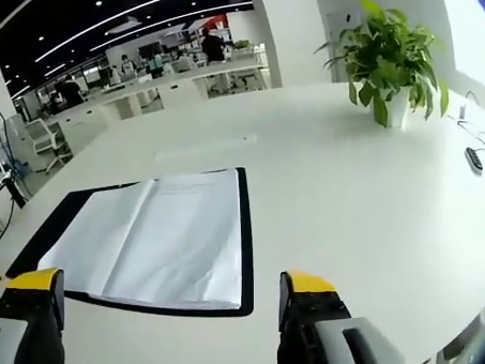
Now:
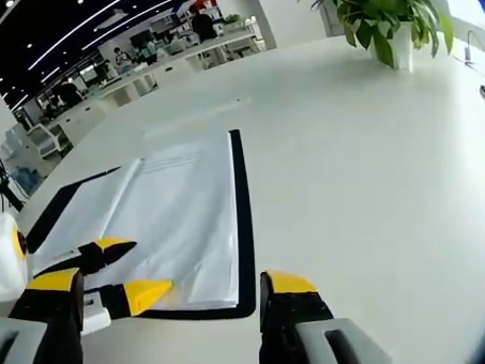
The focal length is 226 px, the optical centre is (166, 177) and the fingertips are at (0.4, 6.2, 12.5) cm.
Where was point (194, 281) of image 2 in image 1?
[206, 286]
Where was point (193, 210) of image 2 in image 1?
[203, 232]
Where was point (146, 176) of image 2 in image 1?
[161, 196]
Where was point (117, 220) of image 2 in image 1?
[136, 232]
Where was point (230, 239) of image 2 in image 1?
[236, 256]
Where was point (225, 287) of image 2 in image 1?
[231, 292]
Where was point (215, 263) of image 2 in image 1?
[224, 274]
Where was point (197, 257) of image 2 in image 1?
[208, 268]
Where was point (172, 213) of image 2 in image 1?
[186, 233]
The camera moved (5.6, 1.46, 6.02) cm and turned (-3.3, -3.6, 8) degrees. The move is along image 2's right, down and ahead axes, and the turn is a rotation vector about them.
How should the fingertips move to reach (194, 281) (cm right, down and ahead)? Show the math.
Same point in image 1: (206, 286)
Lens distortion: too large to triangulate
Estimated depth ≈ 18.3 cm
Right of the camera ≈ 2.4 cm
Down from the camera ≈ 9.2 cm
From the fingertips = (right, down, depth) - fingertips = (2.4, 9.2, 18.3) - (0.4, 6.2, 12.5) = (2.0, 3.0, 5.8) cm
Between the fingers? no
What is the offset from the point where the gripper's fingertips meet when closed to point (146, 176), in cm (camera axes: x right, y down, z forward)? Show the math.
Same point in image 1: (161, 196)
Lens distortion: small
With the camera's turn undone = (161, 196) rotated by (3.3, 3.6, -8) degrees = (177, 183)
Disparity in x = 177 - 146 = 31 px
Pixels from centre = 177 - 166 = 11 px
Depth = (focal length · move right - pixels from centre · move ahead) / disparity = (226 · 5.6 - 11 · 6.02) / 31 = (1265.6 - 66.22) / 31 = 1199.38 / 31 = 38.7 cm
Right of the camera = (x - centre x) · depth / focal length = (146 - 166) · 38.7 / 226 = -3.4 cm
Down from the camera = (y - centre y) · depth / focal length = (176 - 177) · 38.7 / 226 = -0.2 cm
From the fingertips = (right, down, depth) - fingertips = (-3.4, -0.2, 38.7) - (0.4, 6.2, 12.5) = (-3.8, -6.4, 26.2) cm
Between the fingers? no
